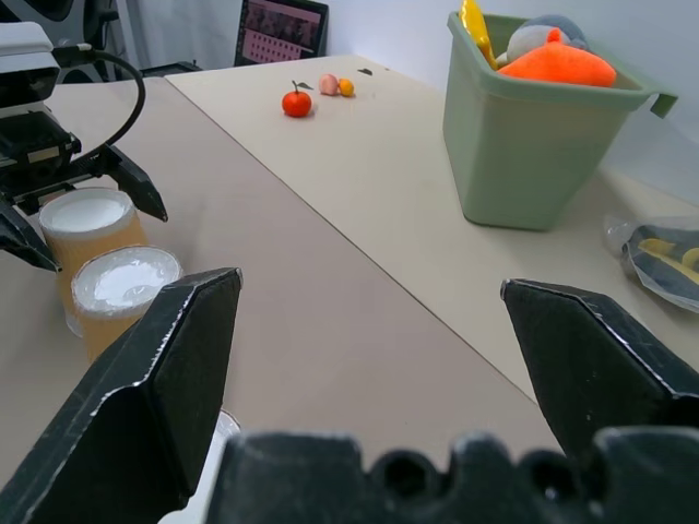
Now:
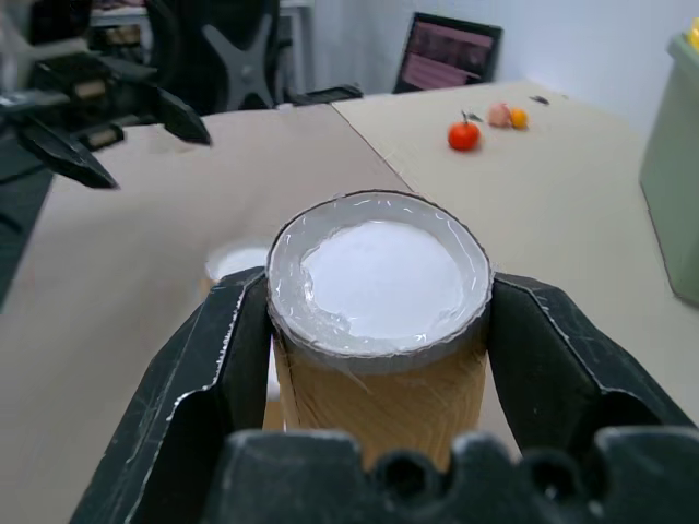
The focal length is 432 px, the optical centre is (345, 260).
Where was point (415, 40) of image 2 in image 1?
[249, 16]
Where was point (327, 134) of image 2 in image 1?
[163, 108]
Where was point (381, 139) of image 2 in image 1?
[219, 110]
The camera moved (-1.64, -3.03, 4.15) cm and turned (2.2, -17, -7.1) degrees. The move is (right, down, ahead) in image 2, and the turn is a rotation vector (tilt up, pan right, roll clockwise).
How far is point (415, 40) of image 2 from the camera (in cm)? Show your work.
In image 1: (249, 16)
Lens distortion: small
Without the rotation = (249, 16) rotated by (-2.2, 17, 7.1) degrees = (408, 38)
Parallax in x = 408 - 415 = -7 px, too small to triangulate
Depth by eye ≈ 106.6 cm
